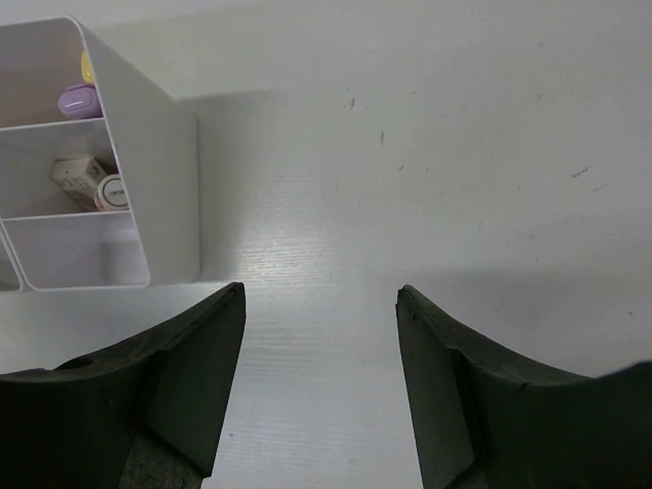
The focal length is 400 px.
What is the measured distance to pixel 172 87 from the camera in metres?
0.340

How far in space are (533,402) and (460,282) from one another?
10.39 inches

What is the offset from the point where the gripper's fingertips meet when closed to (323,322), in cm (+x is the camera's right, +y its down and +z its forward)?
(-0.3, 4.4, 16.5)

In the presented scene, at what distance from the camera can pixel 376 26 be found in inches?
12.48

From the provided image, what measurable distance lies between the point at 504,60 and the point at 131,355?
322 mm

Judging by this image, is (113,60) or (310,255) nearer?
(113,60)

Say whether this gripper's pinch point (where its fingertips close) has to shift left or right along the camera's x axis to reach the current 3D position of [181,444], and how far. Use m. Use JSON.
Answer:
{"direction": "left", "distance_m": 0.029}

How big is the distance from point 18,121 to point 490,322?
0.359 meters

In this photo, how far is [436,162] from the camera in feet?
1.004

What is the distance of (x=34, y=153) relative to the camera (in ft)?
0.904

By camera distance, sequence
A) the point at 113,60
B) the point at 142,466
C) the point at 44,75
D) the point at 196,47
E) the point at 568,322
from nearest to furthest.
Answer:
the point at 142,466
the point at 113,60
the point at 44,75
the point at 568,322
the point at 196,47

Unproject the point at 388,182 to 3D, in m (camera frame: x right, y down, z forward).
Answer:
(0.042, -0.045, 0.311)

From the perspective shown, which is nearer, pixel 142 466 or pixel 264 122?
pixel 142 466

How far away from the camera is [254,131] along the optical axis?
32.8cm

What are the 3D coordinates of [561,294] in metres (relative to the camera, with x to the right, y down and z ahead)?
(0.165, 0.039, 0.289)

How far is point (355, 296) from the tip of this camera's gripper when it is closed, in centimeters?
16.5

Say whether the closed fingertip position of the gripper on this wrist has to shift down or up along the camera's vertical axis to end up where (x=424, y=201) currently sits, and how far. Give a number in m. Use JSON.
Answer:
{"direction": "up", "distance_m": 0.050}

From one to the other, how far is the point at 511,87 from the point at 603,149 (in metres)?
0.080

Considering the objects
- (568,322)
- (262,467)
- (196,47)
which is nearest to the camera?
(568,322)

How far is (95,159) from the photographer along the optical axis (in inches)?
11.65

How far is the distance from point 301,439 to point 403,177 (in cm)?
22.0

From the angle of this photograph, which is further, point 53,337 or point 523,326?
point 53,337

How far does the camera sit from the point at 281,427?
0.315 meters

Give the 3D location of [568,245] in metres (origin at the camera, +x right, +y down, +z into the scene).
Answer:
(0.171, 0.003, 0.290)

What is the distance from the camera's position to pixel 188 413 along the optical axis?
0.095 meters

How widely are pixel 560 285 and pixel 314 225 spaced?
189mm

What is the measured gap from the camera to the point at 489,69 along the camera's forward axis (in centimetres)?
30.3
